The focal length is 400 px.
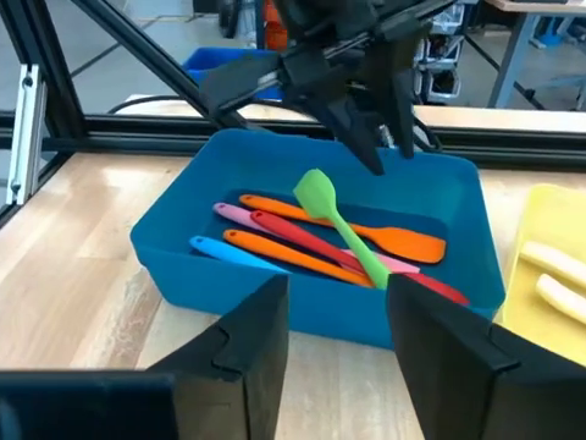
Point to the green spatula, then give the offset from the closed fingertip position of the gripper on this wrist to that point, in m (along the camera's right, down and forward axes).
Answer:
(359, 251), offset (0.045, 0.007, 0.224)

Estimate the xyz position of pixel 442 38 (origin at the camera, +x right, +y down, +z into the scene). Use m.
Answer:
(0.713, -0.863, 1.852)

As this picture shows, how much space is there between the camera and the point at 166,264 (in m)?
0.277

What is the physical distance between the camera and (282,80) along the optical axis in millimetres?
234

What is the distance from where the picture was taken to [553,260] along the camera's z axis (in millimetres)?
331

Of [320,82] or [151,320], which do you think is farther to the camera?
[151,320]

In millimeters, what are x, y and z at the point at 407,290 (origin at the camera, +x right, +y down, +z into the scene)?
(27, 17, 92)

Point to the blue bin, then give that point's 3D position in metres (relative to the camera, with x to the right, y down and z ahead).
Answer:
(199,264), at (-0.063, 0.030, 0.267)

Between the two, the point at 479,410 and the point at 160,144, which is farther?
the point at 160,144

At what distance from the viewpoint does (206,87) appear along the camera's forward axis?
0.698 feet

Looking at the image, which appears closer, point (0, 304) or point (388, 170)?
point (0, 304)

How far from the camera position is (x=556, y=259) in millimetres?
331

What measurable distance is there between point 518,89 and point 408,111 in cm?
319.1

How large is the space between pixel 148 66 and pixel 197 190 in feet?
0.535

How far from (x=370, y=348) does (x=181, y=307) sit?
15.0 cm

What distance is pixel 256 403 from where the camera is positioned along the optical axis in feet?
0.213

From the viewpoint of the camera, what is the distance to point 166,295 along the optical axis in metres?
0.305

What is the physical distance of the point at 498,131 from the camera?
1.676ft

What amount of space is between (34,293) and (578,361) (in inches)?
16.59
